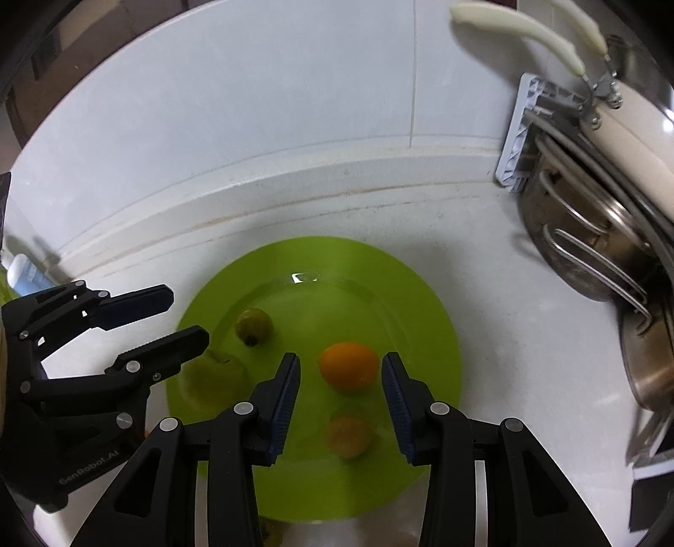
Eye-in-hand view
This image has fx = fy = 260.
Input: Need depth of the green plate at (421, 294) from the camera. (Unit: centimetres) No need to be exact.
Output: 19 centimeters
Input: The spot at (234, 278) — depth? (Unit: centimetres) No need to be exact.
Output: 21 centimeters
Input: what depth is the spot at (442, 486) at
(Unit: centimetres) No need to be exact.
Output: 4 centimeters
